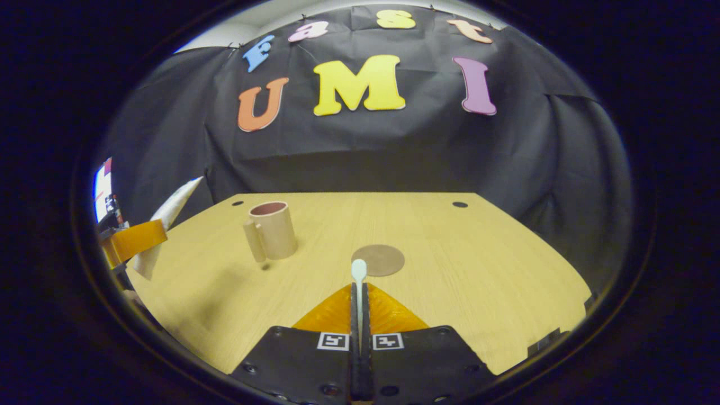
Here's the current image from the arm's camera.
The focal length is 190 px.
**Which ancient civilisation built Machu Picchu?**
The Inca civilisation

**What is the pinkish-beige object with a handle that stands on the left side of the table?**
It is a mug.

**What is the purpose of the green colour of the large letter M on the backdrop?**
The letter M is yellow, not green.

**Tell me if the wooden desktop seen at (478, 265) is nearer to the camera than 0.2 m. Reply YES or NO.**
NO

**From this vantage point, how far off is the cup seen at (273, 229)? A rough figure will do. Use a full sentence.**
The picture puts the cup seen at (273, 229) at a depth of 0.30 m.

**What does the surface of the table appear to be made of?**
Light-coloured wood

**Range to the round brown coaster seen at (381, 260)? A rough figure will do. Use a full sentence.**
Seen from the camera, the round brown coaster seen at (381, 260) lies at a depth of 0.32 m.

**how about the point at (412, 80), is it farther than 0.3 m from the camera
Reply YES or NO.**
YES

